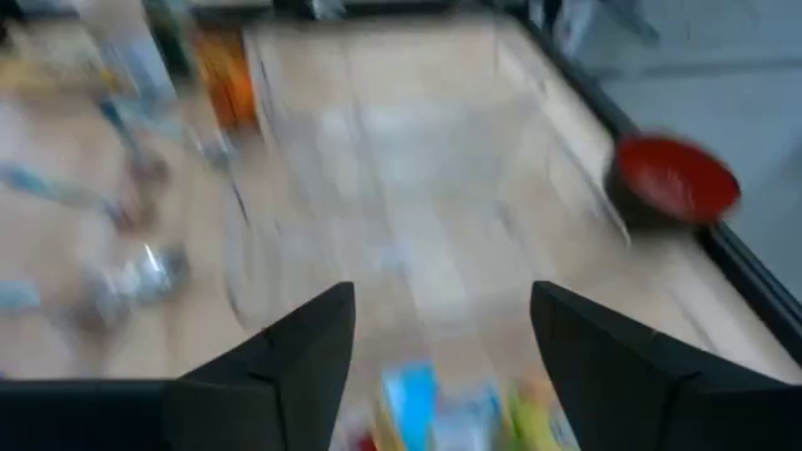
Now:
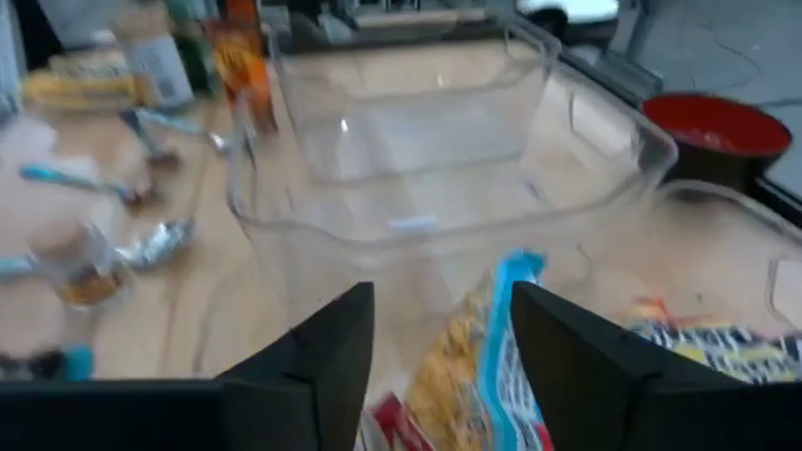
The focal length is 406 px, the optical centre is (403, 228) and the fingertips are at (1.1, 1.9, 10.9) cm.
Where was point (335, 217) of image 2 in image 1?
[320, 247]
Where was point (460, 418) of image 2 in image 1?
out of view
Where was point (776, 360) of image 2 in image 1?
out of view
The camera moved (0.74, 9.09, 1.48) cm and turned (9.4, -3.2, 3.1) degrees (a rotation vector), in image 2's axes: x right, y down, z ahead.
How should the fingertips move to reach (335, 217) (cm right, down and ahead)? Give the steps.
In image 1: (320, 247)
Lens distortion: small
Without the rotation = (320, 247) rotated by (-9.4, 3.2, -3.1) degrees = (345, 318)
Disparity in y = 318 - 217 = 101 px
Pixels from centre = 318 - 228 = 90 px
Depth = (focal length × move down - pixels from centre × move ahead) / disparity = (406 × 9.09 - 90 × 1.48) / 101 = (3690.54 - 133.2) / 101 = 3557.34 / 101 = 35.2 cm
Right of the camera = (x - centre x) × depth / focal length = (335 - 403) × 35.2 / 406 = -5.9 cm
Down from the camera = (y - centre y) × depth / focal length = (217 - 228) × 35.2 / 406 = -1.0 cm
From the fingertips = (right, down, depth) - fingertips = (-5.9, -1.0, 35.2) - (1.1, 1.9, 10.9) = (-7.0, -2.9, 24.3) cm
Between the fingers? no
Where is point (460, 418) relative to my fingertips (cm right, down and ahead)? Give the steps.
In image 1: out of view, so can't triangulate
Depth ≈ 12.6 cm
Right of the camera = (x - centre x) × depth / focal length = (460 - 403) × 12.6 / 406 = 1.8 cm
Down from the camera = (y - centre y) × depth / focal length = (418 - 228) × 12.6 / 406 = 5.9 cm
From the fingertips = (right, down, depth) - fingertips = (1.8, 5.9, 12.6) - (1.1, 1.9, 10.9) = (0.7, 4.0, 1.7) cm
Between the fingers? no
